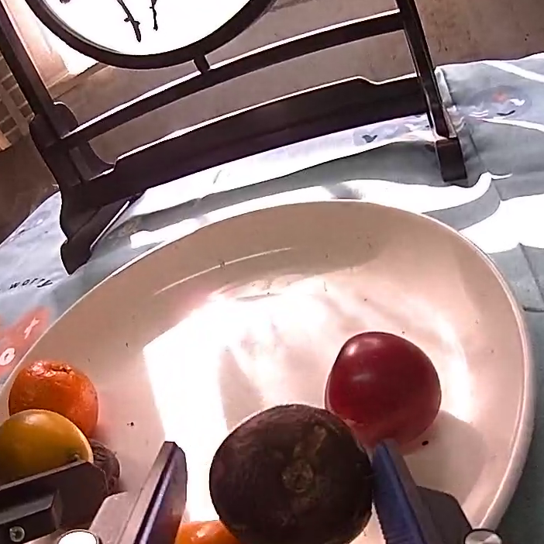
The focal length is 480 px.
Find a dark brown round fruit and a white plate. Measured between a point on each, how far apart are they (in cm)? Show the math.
Dark brown round fruit: pixel (290, 475), depth ~ 10.6 cm
White plate: pixel (231, 321), depth ~ 25.2 cm
Gap in the image plane ~ 4.8 cm
Depth gap = 25.2 - 10.6 = 14.6 cm
Distance = sqrt(gap in the image plane**2 + depth gap**2) = sqrt(4.8**2 + 14.6**2) = 15.4 cm
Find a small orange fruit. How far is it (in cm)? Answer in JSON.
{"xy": [58, 387], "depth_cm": 19.8}
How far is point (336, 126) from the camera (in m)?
0.358
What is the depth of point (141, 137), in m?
1.038
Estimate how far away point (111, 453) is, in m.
0.192
